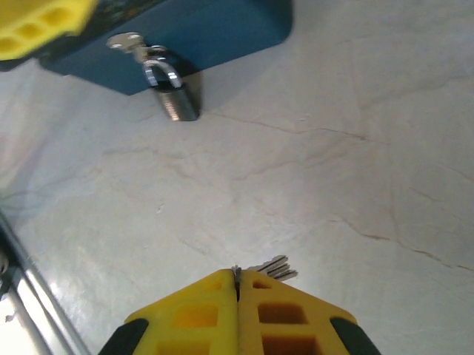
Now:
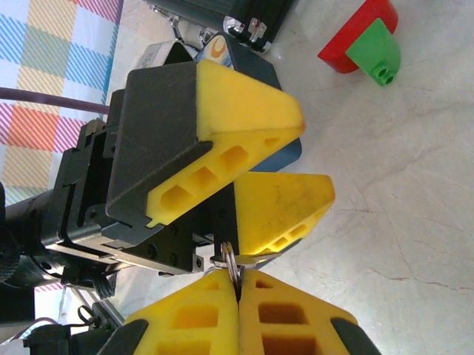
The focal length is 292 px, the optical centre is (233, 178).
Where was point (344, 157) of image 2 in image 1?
[353, 52]
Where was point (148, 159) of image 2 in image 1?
moved
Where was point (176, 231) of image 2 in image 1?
out of view
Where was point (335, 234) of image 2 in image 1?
[305, 161]
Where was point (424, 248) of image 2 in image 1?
[426, 205]
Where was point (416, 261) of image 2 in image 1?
[408, 220]
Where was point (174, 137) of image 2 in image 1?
moved
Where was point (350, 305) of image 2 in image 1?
[296, 256]
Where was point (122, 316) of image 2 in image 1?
[1, 209]
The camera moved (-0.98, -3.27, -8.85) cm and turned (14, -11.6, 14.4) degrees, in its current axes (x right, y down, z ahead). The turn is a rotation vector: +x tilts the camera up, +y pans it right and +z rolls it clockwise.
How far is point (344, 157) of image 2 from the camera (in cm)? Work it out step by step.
Match in image 1: (353, 52)
Lens distortion: small
Corrected for the turn = (353, 52) rotated by (-14, 11.6, -14.4) degrees = (386, 89)
Disparity in y = 89 - 157 = -68 px
Pixels from centre = 89 - 178 = -89 px
Depth = (focal length * move down - pixels from centre * move ahead) / disparity = (292 * (-3.27) - (-89) * (-8.85)) / (-68) = (-954.84 - 787.65) / (-68) = -1742.49 / (-68) = 25.6 cm
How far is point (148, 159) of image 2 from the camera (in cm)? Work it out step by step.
Match in image 1: it moved, so can't triangulate
Depth: about 8.8 cm
